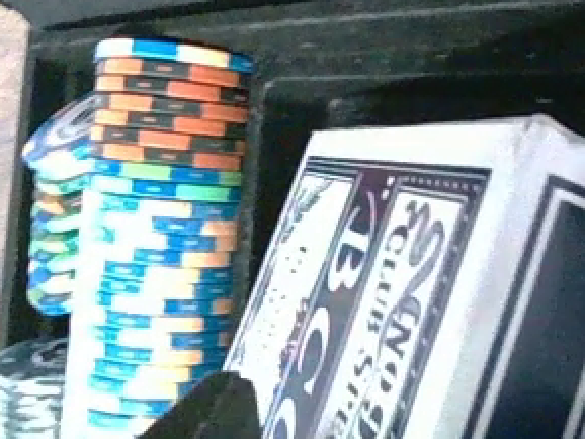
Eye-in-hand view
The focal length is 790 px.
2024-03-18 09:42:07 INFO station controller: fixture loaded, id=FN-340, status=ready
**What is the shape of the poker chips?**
Round, flat discs

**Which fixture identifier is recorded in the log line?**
FN-340

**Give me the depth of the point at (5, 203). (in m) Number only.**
0.328

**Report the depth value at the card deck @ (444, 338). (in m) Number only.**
0.081

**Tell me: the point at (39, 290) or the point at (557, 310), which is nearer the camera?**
point at (557, 310)

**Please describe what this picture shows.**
The picture shows stacks of multicoloured poker chips beside a white and black printed card box, set in a dark tray or case.

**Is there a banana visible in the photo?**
No, there is not.

